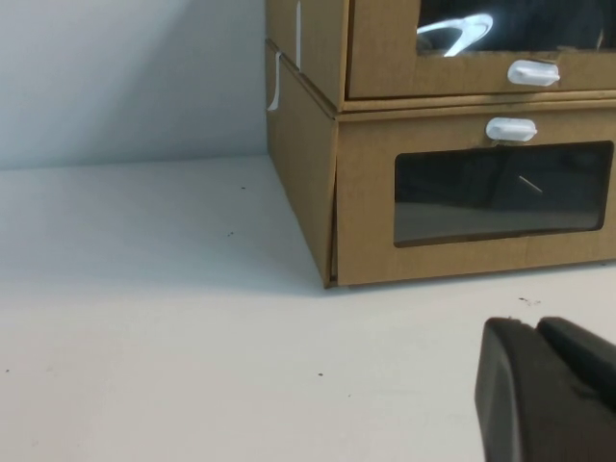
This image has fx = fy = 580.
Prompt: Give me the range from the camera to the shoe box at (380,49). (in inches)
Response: 14.9 in

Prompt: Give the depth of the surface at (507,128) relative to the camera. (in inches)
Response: 16.4 in

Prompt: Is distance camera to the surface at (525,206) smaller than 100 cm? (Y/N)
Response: Y

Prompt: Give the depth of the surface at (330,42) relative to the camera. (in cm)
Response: 39.8 cm

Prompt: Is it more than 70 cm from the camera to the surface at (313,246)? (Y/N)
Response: N

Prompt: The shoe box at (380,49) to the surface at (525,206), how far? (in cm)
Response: 17.5 cm

